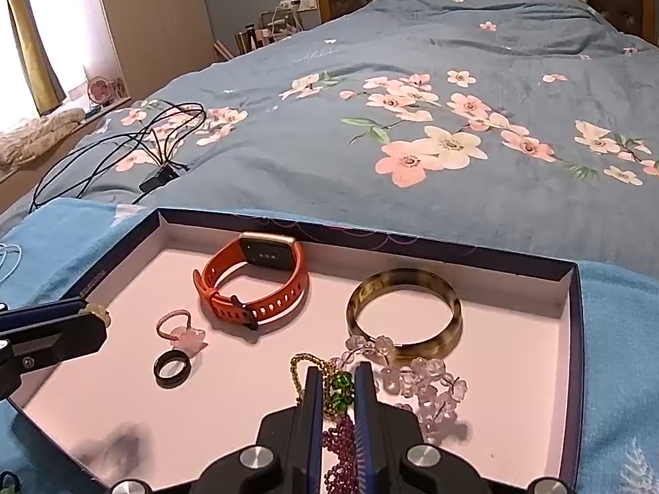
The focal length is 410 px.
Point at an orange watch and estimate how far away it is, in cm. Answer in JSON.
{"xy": [264, 250], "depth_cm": 26.0}
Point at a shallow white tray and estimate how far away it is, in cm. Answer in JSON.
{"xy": [103, 407], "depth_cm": 20.2}
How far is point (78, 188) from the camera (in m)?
0.708
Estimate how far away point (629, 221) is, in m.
0.368
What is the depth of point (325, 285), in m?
0.252
